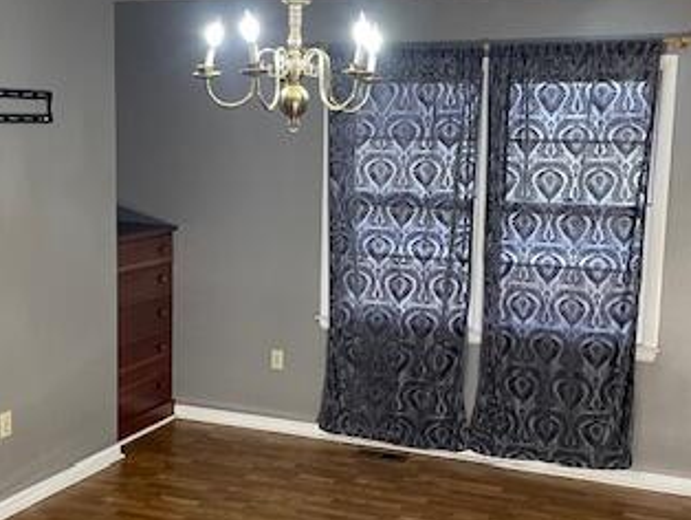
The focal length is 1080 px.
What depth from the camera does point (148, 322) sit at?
18.2 feet

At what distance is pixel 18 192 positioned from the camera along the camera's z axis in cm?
432

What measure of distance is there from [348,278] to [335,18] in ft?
4.09

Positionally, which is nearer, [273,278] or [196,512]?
[196,512]

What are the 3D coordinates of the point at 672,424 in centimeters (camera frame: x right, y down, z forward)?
(144, 73, 489)

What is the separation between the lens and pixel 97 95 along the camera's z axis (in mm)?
4772

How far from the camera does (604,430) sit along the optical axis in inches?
195

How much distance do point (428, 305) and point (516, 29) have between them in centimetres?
132

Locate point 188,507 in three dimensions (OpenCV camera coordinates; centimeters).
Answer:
(-66, 105, 452)

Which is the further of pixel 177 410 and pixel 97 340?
pixel 177 410

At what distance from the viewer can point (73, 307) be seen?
4.73 m

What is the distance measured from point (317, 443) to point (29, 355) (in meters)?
1.62

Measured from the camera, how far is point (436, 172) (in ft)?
16.7

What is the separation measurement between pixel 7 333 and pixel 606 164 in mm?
2636

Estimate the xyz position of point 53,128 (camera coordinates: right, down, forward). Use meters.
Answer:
(-1.23, -0.55, 4.50)

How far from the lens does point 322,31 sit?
5239 mm

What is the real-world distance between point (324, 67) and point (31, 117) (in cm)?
180

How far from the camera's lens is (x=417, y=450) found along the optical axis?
532 centimetres

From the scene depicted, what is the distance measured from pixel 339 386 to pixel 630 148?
5.93 feet

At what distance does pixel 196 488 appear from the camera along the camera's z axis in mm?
4753

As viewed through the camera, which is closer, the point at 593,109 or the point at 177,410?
the point at 593,109
